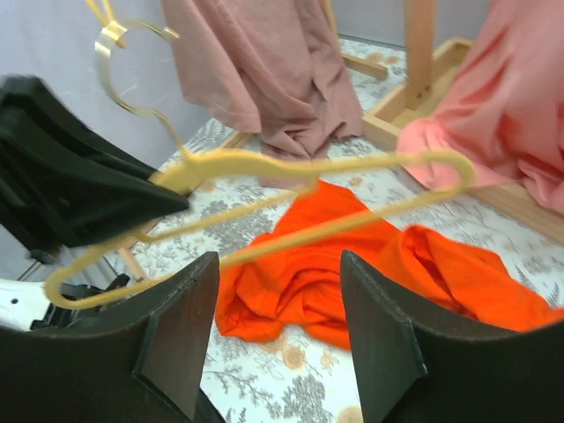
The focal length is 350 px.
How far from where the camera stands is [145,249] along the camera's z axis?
0.64 meters

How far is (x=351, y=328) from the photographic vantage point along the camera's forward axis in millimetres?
127

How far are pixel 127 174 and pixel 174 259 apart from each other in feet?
1.28

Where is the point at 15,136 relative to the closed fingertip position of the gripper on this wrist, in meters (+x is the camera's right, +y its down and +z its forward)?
(-0.139, -0.061, 0.031)

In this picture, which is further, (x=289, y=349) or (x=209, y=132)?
(x=209, y=132)

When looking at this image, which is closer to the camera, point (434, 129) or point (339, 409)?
point (339, 409)

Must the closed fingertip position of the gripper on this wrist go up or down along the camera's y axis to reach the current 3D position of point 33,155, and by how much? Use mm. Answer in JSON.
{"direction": "up", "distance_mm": 52}

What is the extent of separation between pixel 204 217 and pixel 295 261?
242 millimetres

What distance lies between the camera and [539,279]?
407mm

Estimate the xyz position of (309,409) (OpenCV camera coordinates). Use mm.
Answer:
(33, 233, 413)

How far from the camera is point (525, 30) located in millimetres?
381

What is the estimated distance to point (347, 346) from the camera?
1.381 feet

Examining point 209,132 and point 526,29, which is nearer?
point 526,29

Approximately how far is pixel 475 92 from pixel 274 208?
34.1cm

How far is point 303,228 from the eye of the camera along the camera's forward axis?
545 mm

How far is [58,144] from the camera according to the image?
0.20 m

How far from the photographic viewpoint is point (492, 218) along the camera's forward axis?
0.46 m

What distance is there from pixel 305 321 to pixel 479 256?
23.5 centimetres

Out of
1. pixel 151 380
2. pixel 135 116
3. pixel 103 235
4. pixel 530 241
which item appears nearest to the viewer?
pixel 151 380

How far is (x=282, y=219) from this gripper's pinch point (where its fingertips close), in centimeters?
42.0

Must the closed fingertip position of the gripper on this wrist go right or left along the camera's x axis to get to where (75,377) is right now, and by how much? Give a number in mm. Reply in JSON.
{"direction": "left", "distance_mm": 30}

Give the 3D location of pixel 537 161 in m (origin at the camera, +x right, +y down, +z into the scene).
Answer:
(0.312, -0.066, 0.419)

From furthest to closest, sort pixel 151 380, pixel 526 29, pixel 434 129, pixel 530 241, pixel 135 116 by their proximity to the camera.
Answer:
1. pixel 135 116
2. pixel 434 129
3. pixel 530 241
4. pixel 526 29
5. pixel 151 380

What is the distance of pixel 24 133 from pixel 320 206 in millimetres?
423

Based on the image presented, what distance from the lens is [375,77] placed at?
691 mm

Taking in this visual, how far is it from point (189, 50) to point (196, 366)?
1.363 feet

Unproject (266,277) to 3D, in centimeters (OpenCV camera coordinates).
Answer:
(-2.0, 7.9, 44.4)
